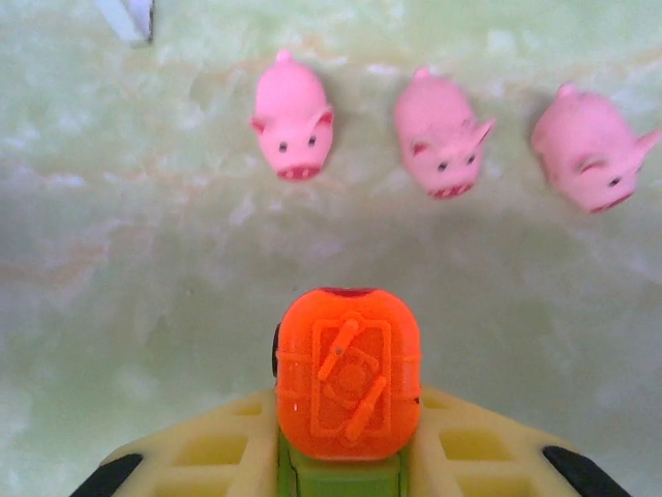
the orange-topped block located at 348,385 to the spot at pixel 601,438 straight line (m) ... 0.133
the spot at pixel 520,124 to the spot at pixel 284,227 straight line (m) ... 0.113
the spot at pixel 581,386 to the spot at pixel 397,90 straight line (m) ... 0.144
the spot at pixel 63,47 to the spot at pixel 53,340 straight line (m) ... 0.144
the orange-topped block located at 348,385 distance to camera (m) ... 0.062
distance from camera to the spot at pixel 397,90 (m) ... 0.184
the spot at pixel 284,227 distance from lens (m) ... 0.170
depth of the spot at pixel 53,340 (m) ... 0.161
